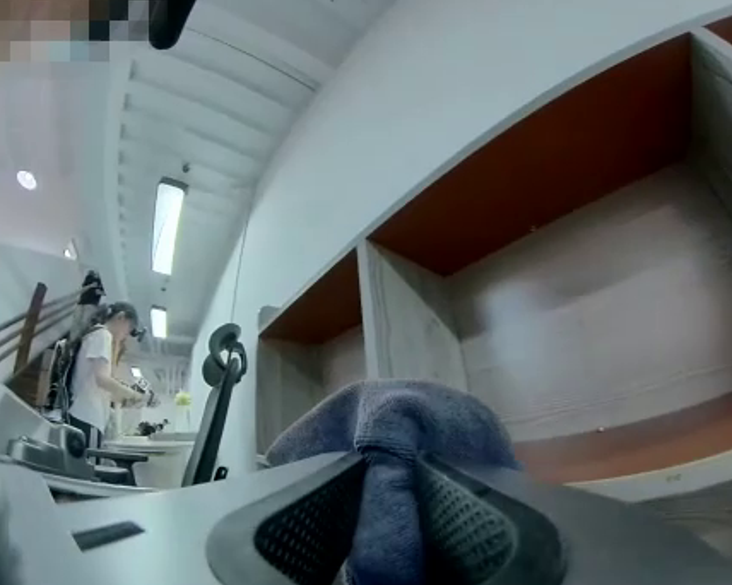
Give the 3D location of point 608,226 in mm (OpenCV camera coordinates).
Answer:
(222, -70, 182)

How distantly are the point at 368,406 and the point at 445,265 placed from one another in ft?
0.75

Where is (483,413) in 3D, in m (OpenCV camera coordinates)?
(0.052, 0.053, 0.100)

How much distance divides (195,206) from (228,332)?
1.68 metres

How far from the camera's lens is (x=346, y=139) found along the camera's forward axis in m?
0.71

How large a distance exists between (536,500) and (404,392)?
64 millimetres

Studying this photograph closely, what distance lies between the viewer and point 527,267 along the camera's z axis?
0.788 ft

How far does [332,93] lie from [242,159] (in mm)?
943

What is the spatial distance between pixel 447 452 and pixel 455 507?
0.03m

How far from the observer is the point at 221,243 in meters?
2.34

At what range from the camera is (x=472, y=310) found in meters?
0.28

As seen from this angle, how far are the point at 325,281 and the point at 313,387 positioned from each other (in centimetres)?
26.0

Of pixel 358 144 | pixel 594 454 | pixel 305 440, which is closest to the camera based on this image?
pixel 305 440

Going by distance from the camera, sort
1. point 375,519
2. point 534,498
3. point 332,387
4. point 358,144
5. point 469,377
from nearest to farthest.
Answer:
point 534,498 → point 375,519 → point 469,377 → point 332,387 → point 358,144

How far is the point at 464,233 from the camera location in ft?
0.80

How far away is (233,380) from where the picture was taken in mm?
633

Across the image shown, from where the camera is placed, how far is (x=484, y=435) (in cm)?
9.4

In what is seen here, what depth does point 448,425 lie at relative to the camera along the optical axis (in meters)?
0.09

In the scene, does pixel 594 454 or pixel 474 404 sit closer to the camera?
pixel 474 404

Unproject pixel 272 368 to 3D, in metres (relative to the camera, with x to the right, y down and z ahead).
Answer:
(-0.170, 0.133, 0.441)

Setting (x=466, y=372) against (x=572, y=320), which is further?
(x=466, y=372)

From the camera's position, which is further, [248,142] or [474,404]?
[248,142]

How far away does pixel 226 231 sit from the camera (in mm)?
2224
